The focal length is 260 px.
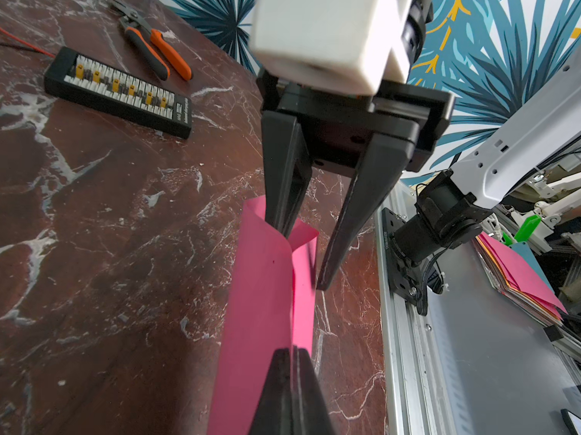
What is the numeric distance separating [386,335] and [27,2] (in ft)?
2.004

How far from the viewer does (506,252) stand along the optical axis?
0.709 metres

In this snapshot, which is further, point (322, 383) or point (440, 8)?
point (440, 8)

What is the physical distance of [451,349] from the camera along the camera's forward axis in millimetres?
381

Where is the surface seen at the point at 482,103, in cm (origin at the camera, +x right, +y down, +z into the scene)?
(44.1, -24.5, 58.8)

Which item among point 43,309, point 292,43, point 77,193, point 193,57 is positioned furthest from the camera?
point 193,57

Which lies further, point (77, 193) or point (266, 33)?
point (77, 193)

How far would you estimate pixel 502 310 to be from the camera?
55.6 cm

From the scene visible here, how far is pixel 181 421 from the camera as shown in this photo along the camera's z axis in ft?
0.566

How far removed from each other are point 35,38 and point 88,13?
0.421 feet

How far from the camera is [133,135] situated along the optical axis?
0.294m

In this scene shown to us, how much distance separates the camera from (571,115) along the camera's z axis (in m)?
0.275

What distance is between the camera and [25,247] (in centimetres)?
18.1

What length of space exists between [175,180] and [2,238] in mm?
142

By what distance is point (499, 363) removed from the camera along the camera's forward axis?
0.429 meters

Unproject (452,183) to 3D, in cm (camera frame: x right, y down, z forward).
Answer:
(23.6, -4.7, 37.5)

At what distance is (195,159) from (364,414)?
0.320 m

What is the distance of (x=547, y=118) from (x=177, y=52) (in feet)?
1.833

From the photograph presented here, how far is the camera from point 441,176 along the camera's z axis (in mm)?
389

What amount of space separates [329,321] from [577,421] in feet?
1.592

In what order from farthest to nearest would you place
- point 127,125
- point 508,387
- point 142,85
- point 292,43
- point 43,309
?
point 508,387, point 142,85, point 127,125, point 43,309, point 292,43

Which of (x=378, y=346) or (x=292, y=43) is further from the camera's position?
(x=378, y=346)

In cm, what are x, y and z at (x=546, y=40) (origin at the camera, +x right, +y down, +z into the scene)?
(50.7, -33.1, 50.7)
